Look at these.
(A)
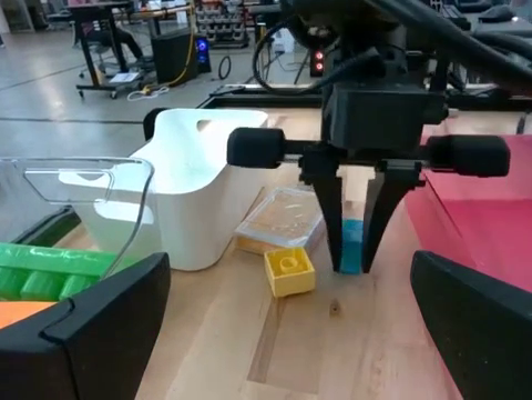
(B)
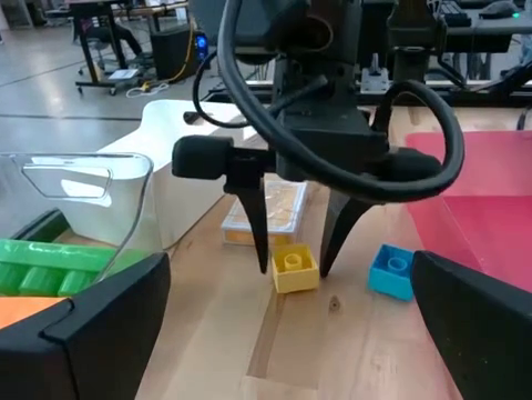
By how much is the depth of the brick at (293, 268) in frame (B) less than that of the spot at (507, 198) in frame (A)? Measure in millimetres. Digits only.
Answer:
101
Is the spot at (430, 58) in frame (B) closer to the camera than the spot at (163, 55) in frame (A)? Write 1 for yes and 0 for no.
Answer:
1
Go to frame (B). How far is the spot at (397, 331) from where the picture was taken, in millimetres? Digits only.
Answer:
240
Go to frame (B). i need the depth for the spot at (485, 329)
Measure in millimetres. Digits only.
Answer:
77
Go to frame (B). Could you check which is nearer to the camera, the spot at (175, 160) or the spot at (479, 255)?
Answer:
spot at (175, 160)
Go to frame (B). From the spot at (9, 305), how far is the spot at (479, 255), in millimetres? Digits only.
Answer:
350
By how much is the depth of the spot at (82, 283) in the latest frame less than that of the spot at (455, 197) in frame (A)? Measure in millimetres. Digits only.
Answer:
121
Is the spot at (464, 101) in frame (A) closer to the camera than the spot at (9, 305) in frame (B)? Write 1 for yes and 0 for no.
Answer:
0
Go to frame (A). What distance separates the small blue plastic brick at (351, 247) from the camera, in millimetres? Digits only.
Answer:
279
